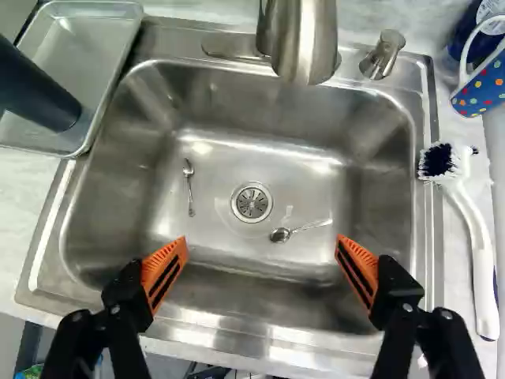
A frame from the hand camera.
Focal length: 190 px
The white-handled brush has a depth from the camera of 267 mm.
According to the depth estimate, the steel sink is 518 mm from the camera.
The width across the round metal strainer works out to 111 mm.
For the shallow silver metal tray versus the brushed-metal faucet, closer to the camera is the brushed-metal faucet.
